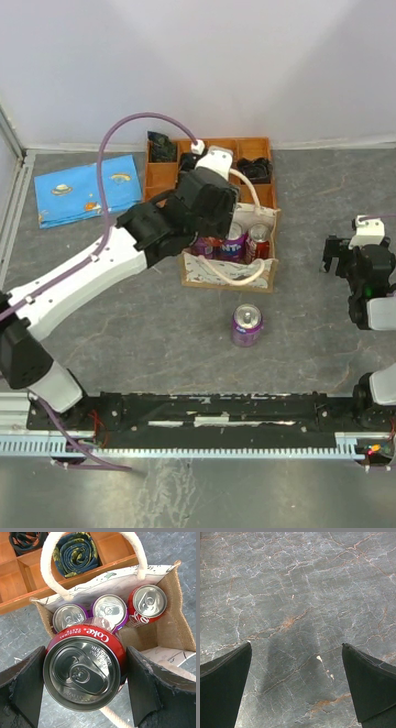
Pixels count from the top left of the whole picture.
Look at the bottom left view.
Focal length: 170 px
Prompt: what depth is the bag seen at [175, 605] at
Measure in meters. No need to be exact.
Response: About 0.25m.

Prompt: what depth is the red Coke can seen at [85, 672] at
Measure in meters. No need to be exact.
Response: About 0.12m.

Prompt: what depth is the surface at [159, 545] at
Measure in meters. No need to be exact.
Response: About 0.41m.

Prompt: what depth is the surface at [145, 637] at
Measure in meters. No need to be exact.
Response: About 0.39m.

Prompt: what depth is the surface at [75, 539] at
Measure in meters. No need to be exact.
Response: About 0.35m.

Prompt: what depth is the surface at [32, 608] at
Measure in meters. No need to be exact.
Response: About 0.39m.

